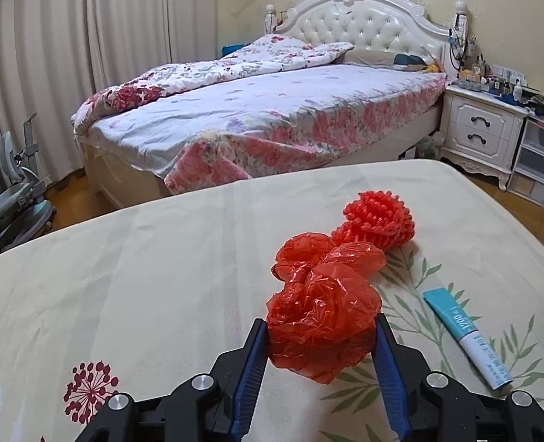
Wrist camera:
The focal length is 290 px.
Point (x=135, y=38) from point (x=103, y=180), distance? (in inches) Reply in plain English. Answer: In the real scene, point (x=135, y=38) and point (x=103, y=180) are separated by 62.3 in, point to point.
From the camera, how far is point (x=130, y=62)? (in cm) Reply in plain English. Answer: In this image, the depth of point (x=130, y=62) is roughly 225.4 cm.
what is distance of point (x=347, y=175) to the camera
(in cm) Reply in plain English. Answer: The camera is separated from point (x=347, y=175) by 35.6 cm.
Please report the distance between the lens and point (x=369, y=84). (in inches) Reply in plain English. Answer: The distance from the camera to point (x=369, y=84) is 43.0 in.
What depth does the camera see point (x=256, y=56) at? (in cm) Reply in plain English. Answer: The camera is separated from point (x=256, y=56) by 209.7 cm.
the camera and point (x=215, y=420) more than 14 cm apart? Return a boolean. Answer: false
